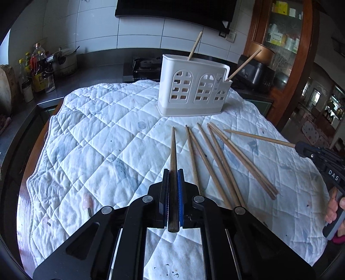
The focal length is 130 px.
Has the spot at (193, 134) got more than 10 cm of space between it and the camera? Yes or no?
Yes

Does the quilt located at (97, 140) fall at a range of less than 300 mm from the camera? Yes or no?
Yes

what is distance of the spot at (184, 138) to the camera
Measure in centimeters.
27.5 cm

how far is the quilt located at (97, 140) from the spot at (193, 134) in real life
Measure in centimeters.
20.4 cm

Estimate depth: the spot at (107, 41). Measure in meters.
0.664 m

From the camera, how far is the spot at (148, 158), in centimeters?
22.5 cm

